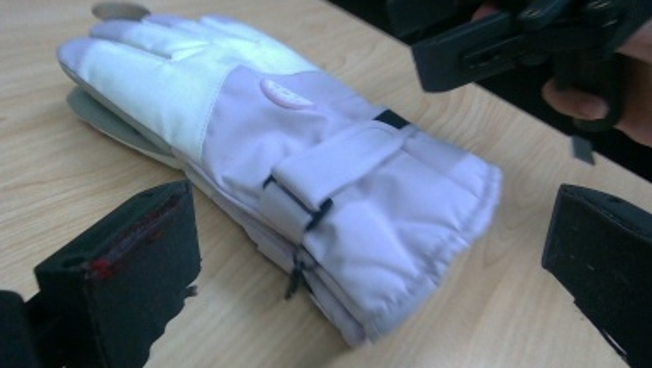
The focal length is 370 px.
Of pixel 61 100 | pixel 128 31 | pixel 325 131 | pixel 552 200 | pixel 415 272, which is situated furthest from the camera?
pixel 552 200

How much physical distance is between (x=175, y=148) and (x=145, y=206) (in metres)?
0.120

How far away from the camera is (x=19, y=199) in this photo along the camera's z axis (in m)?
0.198

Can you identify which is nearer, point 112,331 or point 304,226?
point 112,331

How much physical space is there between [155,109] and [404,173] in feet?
0.417

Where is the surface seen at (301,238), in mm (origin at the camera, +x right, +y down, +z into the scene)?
(-10, 23, 157)

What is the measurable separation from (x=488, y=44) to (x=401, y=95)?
0.220 meters

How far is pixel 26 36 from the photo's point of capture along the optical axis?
0.978 feet

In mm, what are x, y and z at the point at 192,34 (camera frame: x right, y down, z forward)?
(-78, -88, 218)

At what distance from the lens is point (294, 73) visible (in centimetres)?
21.8

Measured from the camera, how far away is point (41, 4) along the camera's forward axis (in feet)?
1.102

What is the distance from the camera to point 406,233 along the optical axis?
0.514 ft

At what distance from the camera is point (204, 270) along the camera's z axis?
19.3 cm

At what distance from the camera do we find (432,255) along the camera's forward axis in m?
0.153

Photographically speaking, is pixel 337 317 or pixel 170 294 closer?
pixel 170 294

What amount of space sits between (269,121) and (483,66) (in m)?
0.099

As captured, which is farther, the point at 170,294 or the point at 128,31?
the point at 128,31

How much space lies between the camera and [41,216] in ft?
0.635

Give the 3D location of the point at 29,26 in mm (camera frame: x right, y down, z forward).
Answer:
(-243, -130, 308)

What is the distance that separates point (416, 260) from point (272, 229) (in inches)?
2.70

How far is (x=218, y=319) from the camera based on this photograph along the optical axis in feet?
0.581

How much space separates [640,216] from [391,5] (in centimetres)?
19.9

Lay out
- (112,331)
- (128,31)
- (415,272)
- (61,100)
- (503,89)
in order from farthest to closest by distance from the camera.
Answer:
(503,89), (61,100), (128,31), (415,272), (112,331)
